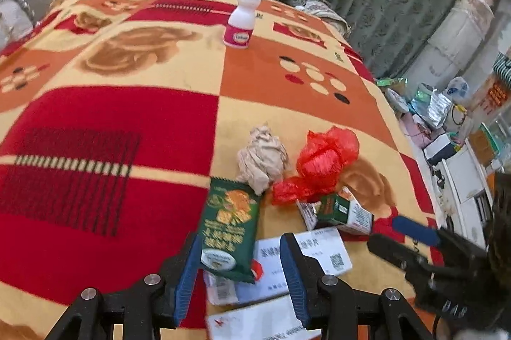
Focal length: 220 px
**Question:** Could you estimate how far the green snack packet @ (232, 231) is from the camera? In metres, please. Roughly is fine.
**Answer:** 0.16

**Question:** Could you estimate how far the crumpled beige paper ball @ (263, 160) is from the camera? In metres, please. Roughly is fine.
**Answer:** 0.19

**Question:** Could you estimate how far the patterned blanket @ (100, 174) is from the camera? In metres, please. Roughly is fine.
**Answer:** 0.17

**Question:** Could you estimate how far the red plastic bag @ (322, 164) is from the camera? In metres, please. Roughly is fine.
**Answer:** 0.20

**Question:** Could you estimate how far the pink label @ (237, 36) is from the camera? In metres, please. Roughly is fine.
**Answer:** 0.33

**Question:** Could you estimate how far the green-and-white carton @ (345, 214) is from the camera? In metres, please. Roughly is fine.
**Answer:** 0.18

